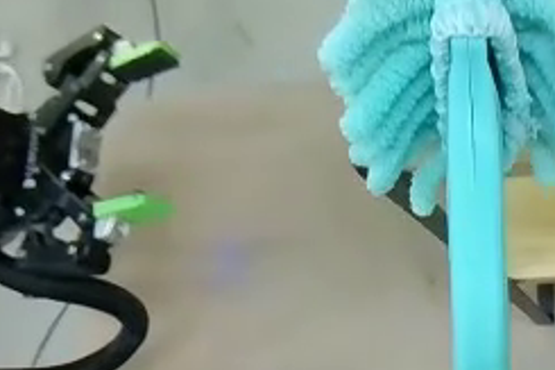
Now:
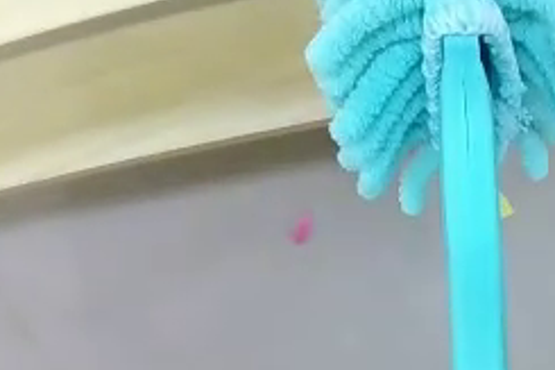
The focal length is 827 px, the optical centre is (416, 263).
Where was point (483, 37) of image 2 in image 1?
moved
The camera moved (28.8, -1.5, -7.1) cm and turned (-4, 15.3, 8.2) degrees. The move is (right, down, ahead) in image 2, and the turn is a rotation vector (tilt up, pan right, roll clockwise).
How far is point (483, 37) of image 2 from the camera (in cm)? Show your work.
Same point in image 1: it moved, so can't triangulate
Estimated depth: about 14.1 cm
